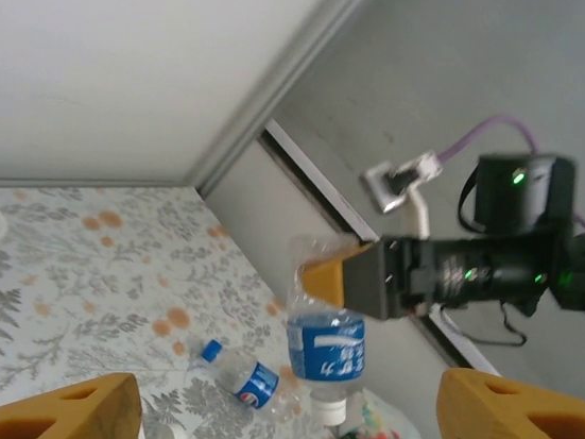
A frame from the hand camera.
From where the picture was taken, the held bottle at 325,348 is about 338 mm away.
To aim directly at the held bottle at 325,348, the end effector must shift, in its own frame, down.
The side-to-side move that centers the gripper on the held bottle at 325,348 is 33 mm to the right.
